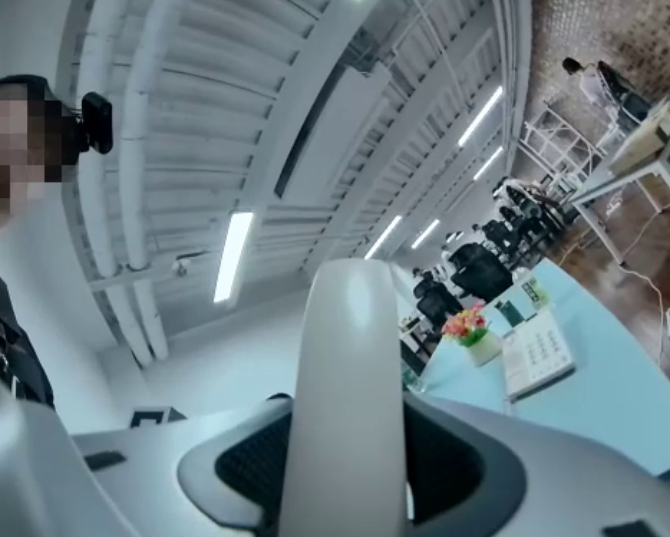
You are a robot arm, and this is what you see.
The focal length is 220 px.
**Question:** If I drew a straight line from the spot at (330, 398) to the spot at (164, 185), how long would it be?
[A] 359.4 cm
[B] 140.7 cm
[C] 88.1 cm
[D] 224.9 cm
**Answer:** [D]

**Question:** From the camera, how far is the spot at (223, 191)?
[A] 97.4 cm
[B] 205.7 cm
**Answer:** [B]

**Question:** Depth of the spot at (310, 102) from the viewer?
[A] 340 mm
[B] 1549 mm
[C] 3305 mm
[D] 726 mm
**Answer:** [B]

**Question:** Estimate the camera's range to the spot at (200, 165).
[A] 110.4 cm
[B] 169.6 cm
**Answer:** [B]

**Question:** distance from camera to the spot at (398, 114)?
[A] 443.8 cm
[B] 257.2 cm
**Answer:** [B]

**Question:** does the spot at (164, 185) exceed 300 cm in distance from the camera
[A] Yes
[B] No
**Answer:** [B]

